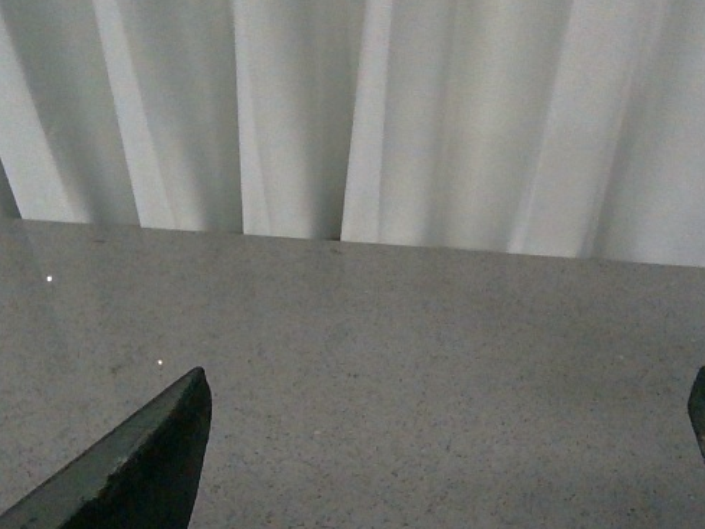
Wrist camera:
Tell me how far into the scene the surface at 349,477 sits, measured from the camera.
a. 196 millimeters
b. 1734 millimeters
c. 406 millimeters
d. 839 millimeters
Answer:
c. 406 millimeters
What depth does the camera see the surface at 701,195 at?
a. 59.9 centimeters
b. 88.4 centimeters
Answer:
a. 59.9 centimeters
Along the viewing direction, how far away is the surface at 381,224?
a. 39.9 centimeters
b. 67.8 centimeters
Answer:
b. 67.8 centimeters
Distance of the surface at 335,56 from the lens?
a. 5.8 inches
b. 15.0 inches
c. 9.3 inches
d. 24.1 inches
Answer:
d. 24.1 inches
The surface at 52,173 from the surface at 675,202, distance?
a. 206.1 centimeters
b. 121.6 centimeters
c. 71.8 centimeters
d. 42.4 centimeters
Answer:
c. 71.8 centimeters
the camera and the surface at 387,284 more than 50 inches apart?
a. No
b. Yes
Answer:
a. No
